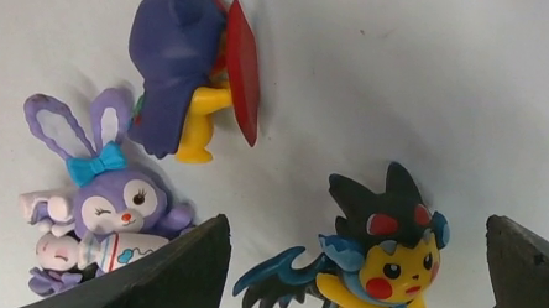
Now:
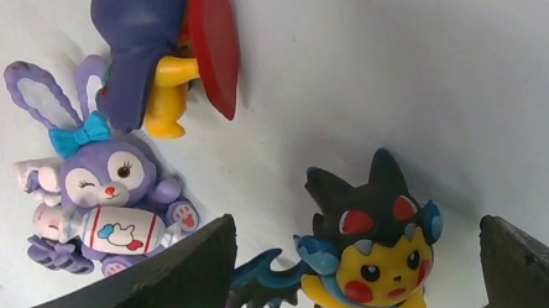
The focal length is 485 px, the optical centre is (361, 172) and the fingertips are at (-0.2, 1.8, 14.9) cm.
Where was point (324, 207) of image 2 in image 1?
[348, 210]
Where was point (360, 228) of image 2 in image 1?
[385, 230]
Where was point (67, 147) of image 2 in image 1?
[83, 176]
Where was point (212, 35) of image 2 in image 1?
[244, 68]
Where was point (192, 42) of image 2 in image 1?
[226, 74]
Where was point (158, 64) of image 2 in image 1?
[194, 94]
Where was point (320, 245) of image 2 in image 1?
[348, 244]
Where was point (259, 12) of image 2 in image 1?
[280, 49]
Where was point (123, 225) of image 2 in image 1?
[141, 250]
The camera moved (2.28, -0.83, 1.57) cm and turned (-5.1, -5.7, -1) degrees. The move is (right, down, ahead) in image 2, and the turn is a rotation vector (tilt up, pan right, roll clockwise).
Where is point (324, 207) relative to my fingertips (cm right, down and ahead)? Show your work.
In image 1: (348, 210)
Lens distortion: small
Corrected for the turn = (348, 210) rotated by (5.1, 5.7, 1) degrees = (396, 167)
Disparity in x = 396 - 324 = 72 px
Pixels from centre = 396 - 361 = 35 px
Depth = (focal length * move right - pixels from centre * move ahead) / disparity = (485 * 2.28 - 35 * 1.57) / 72 = (1105.8 - 54.95) / 72 = 1050.85 / 72 = 14.6 cm
Right of the camera = (x - centre x) * depth / focal length = (324 - 361) * 14.6 / 485 = -1.1 cm
Down from the camera = (y - centre y) * depth / focal length = (207 - 172) * 14.6 / 485 = 1.1 cm
From the fingertips = (right, down, depth) - fingertips = (-1.1, 1.1, 14.6) - (-0.2, 1.8, 14.9) = (-0.9, -0.7, -0.3) cm
Between the fingers? yes
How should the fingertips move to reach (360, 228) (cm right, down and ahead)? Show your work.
In image 1: (385, 230)
Lens distortion: small
Corrected for the turn = (385, 230) rotated by (5.1, 5.7, 1) degrees = (433, 188)
Disparity in x = 433 - 360 = 73 px
Pixels from centre = 433 - 361 = 72 px
Depth = (focal length * move right - pixels from centre * move ahead) / disparity = (485 * 2.28 - 72 * 1.57) / 73 = (1105.8 - 113.04) / 73 = 992.76 / 73 = 13.6 cm
Right of the camera = (x - centre x) * depth / focal length = (360 - 361) * 13.6 / 485 = 0.0 cm
Down from the camera = (y - centre y) * depth / focal length = (228 - 172) * 13.6 / 485 = 1.6 cm
From the fingertips = (right, down, depth) - fingertips = (0.0, 1.6, 13.6) - (-0.2, 1.8, 14.9) = (0.2, -0.2, -1.3) cm
Between the fingers? maybe
